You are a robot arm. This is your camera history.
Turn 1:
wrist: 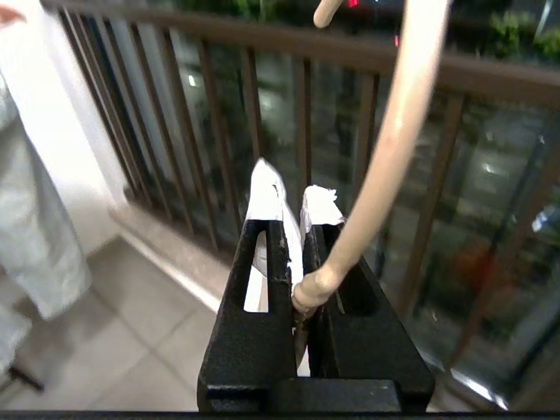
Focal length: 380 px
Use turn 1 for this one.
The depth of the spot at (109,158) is 1.434m.
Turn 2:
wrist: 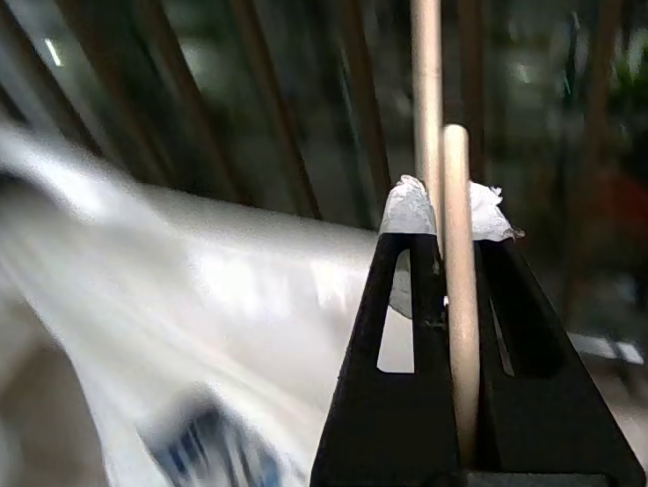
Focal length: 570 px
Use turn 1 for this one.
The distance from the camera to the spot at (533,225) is 0.548m.
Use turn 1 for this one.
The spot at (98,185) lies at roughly 1.516m from the camera.
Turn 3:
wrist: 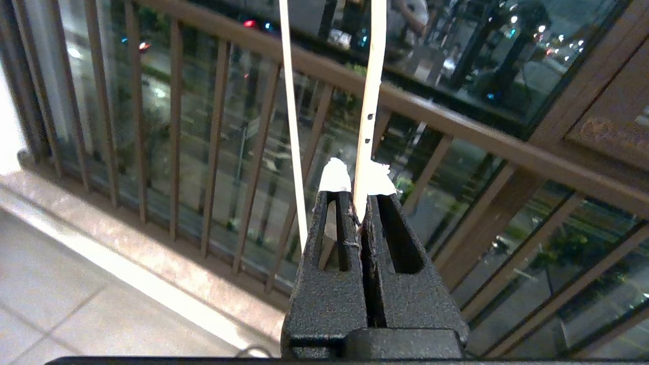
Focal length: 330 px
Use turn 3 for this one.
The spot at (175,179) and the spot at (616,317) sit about 1.164m from each other.
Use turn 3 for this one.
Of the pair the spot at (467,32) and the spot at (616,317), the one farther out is the spot at (616,317).
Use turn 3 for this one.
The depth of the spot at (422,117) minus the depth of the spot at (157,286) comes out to -0.571m.
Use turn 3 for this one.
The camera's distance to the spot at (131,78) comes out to 0.881m.
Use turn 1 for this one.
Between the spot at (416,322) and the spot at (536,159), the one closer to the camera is the spot at (536,159).
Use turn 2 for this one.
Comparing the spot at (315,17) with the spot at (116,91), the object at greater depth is the spot at (116,91).
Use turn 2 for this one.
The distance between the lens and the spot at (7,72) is 0.936m.
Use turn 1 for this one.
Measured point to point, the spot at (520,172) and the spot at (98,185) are 1.464m apart.
